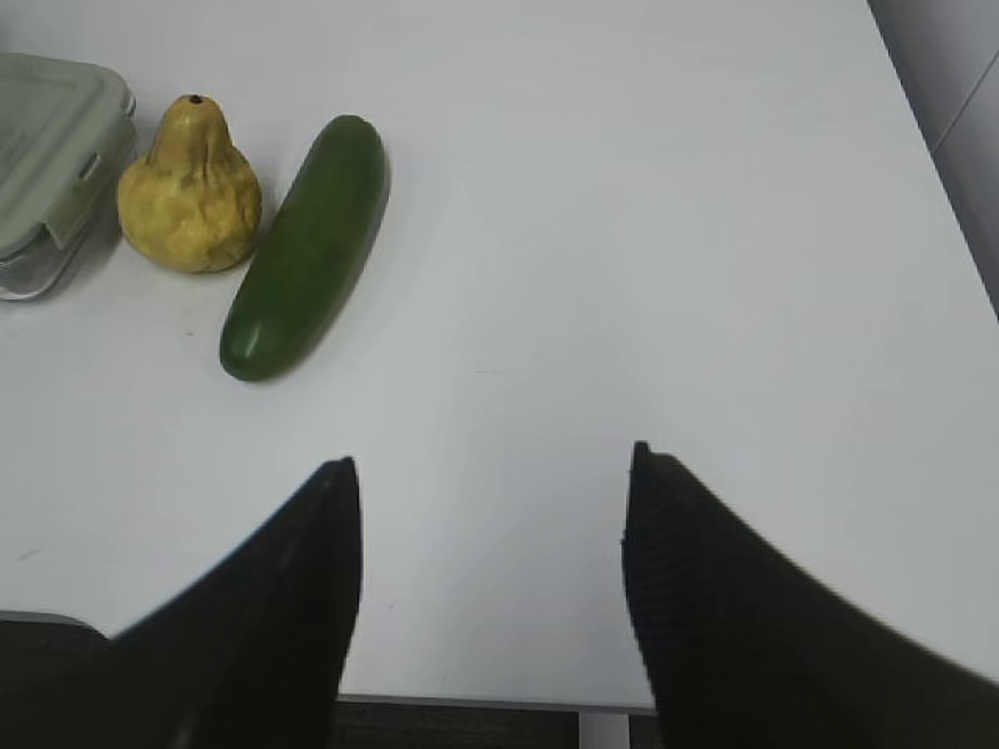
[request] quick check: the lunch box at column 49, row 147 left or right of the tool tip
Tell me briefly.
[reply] Left!
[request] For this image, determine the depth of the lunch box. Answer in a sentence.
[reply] Its depth is about 38.2 cm.
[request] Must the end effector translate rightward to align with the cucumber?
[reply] No.
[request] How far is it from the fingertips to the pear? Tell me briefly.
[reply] Looks like 31.3 cm.
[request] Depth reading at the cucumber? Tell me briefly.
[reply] About 38.4 cm.
